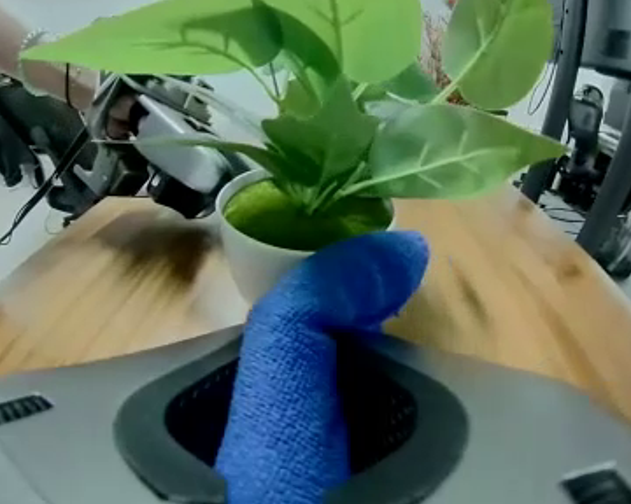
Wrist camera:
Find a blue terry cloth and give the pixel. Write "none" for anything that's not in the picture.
x=305, y=331
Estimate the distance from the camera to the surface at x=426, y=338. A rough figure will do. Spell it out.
seventeen centimetres
